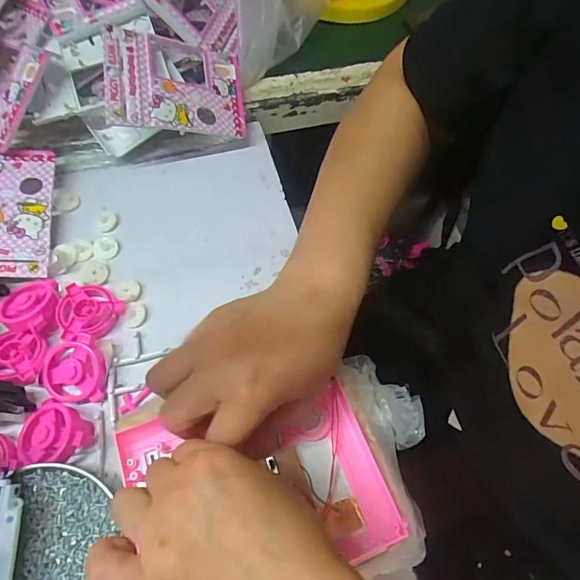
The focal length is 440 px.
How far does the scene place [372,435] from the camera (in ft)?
1.027

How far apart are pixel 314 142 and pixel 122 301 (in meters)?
0.327

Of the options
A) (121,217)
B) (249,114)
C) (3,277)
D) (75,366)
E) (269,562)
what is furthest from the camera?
(249,114)

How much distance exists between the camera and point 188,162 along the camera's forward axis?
48.7 centimetres

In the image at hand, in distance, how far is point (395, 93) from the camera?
34.6cm

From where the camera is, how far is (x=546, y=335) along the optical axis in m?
0.233

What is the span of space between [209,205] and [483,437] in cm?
34.8

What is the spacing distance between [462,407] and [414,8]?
56.0 centimetres

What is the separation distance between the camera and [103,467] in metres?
0.337

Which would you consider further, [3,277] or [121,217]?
[121,217]

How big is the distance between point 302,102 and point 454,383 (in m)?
0.360

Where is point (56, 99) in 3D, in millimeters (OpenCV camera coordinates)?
(-236, -193, 443)

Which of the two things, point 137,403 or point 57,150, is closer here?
point 137,403

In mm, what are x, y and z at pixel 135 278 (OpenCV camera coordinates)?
(-144, -11, 409)

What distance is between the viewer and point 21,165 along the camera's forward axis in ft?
1.433

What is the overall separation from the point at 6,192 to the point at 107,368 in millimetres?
209

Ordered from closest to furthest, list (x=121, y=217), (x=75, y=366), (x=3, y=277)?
(x=75, y=366), (x=3, y=277), (x=121, y=217)

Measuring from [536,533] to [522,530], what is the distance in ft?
0.035

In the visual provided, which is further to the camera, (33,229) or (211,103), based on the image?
(211,103)

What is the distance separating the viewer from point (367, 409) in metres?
0.326

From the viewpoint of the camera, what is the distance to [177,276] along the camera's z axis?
41.4 centimetres

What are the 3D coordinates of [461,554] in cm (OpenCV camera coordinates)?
(14.5, 22.4, 37.0)

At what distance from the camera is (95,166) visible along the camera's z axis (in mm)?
472
